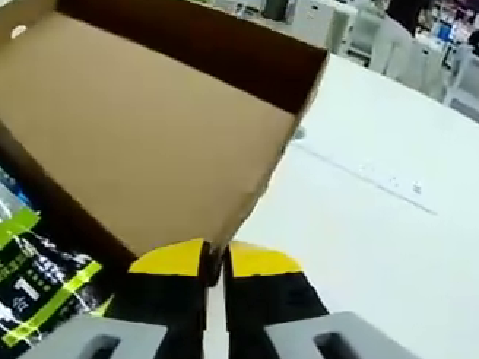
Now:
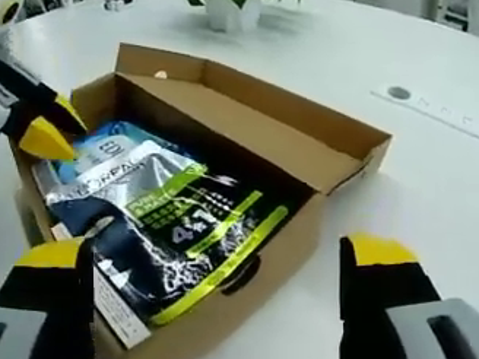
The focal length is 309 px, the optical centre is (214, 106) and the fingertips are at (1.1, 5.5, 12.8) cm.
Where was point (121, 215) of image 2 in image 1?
out of view
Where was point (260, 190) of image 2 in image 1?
[98, 262]
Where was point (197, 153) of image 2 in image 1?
[31, 196]
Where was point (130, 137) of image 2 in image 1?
out of view
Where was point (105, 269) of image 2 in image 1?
out of view
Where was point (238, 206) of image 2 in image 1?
[70, 281]
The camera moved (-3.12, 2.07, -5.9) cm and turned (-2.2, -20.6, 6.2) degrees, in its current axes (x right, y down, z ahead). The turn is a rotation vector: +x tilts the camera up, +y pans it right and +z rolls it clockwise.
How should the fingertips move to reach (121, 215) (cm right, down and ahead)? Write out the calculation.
Same point in image 1: out of view, so can't triangulate
Depth by eye ≈ 20.6 cm
Right of the camera ≈ -6.7 cm
Down from the camera ≈ 7.9 cm
From the fingertips = (right, down, depth) - fingertips = (-6.7, 7.9, 20.6) - (1.1, 5.5, 12.8) = (-7.8, 2.4, 7.8) cm
Between the fingers? no
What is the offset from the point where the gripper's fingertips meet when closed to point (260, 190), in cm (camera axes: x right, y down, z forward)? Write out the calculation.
Same point in image 1: (98, 262)
Lens distortion: too large to triangulate
Depth by eye ≈ 21.7 cm
Right of the camera ≈ 3.3 cm
Down from the camera ≈ 6.1 cm
From the fingertips = (right, down, depth) - fingertips = (3.3, 6.1, 21.7) - (1.1, 5.5, 12.8) = (2.2, 0.6, 8.9) cm
Between the fingers? no
